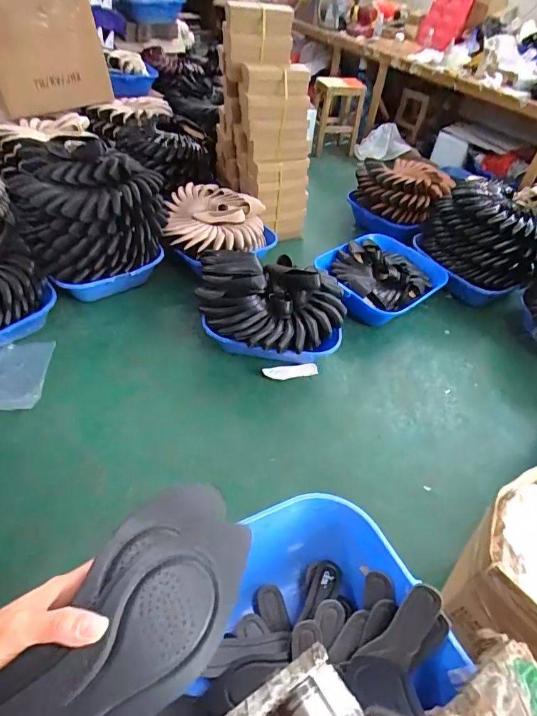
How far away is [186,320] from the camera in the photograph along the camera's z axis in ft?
6.482

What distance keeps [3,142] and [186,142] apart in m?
0.897

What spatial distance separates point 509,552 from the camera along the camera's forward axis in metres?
1.010

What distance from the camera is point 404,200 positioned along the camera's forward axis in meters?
2.247

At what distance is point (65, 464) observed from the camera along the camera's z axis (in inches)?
64.14

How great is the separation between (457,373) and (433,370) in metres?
0.132

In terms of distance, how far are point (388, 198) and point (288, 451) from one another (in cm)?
146.9

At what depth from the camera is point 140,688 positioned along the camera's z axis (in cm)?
26.7

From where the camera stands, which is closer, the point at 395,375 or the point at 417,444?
the point at 417,444

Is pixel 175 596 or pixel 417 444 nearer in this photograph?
pixel 175 596

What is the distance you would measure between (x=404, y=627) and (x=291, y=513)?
0.835ft

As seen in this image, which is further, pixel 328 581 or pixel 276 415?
pixel 276 415

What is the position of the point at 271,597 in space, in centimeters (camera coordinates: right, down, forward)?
(0.6, 44.5, 80.9)

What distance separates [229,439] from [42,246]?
1.064 meters

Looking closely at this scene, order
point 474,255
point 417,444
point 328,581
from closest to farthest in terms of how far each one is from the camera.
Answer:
1. point 328,581
2. point 417,444
3. point 474,255

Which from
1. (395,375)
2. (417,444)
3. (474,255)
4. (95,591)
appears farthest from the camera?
(474,255)

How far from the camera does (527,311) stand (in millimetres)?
2016

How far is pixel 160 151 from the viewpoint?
2.324 meters

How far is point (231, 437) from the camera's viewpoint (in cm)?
168.5

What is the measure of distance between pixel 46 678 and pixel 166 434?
1486 mm

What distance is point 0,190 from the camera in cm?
196.6

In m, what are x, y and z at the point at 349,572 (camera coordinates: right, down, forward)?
(0.153, 0.406, 0.824)

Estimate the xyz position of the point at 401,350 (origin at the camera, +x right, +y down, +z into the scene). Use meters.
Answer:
(0.584, -0.034, 1.912)
